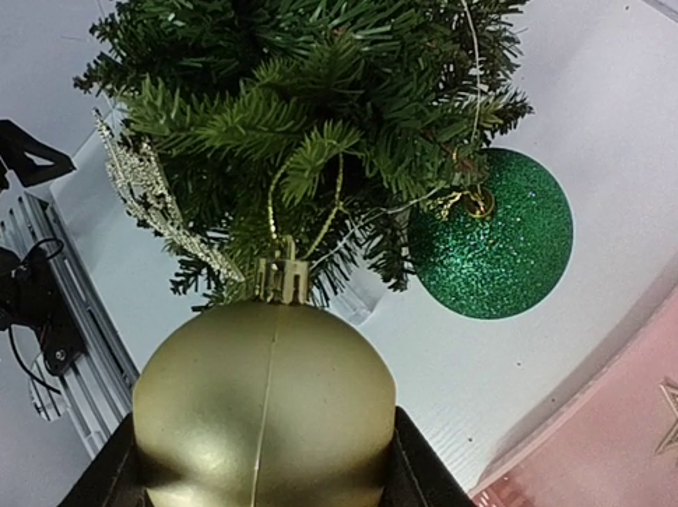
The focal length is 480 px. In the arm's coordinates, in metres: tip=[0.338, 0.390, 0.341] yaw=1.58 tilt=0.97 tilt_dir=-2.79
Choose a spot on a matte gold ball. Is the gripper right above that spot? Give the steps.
Matte gold ball: at (264, 415)
Where the gripper would land: (443, 394)
Error right in the image ≈ 0.011 m, after correcting for the viewing angle (in raw pixels, the point is left of the landing spot)
Error up in the image ≈ 0.006 m, after correcting for the viewing angle (in raw pixels, the point is below the landing spot)
Image right, in the arm's axes = (cos(yaw), sin(yaw)) = (cos(1.58), sin(1.58)) = (-0.009, 1.000)
Image up, in the arm's axes = (-sin(yaw), cos(yaw)) = (-1.000, -0.009)
Move = error right × image right + error up × image up = 0.011 × (-0.009, 1.000) + 0.006 × (-1.000, -0.009) = (-0.006, 0.011) m
Target = tip + move = (0.338, 0.390) + (-0.006, 0.011) = (0.332, 0.401) m
Length of the move = √((-0.006)² + 0.011²) = 0.013 m
Lined up (within 0.02 m)? 0.013 < 0.02, so yes
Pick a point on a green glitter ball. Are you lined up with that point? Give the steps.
Green glitter ball: at (491, 233)
Where the gripper would land: (443, 394)
Error right in the image ≈ 0.053 m
Error up in the image ≈ 0.063 m
Image right, in the arm's axes = (cos(yaw), sin(yaw)) = (cos(1.58), sin(1.58)) = (-0.009, 1.000)
Image up, in the arm's axes = (-sin(yaw), cos(yaw)) = (-1.000, -0.009)
Move = error right × image right + error up × image up = 0.053 × (-0.009, 1.000) + 0.063 × (-1.000, -0.009) = (-0.063, 0.052) m
Target = tip + move = (0.338, 0.390) + (-0.063, 0.052) = (0.275, 0.442) m
Length of the move = √((-0.063)² + 0.052²) = 0.082 m
Lined up (within 0.02 m)? 0.082 ≥ 0.02, so no
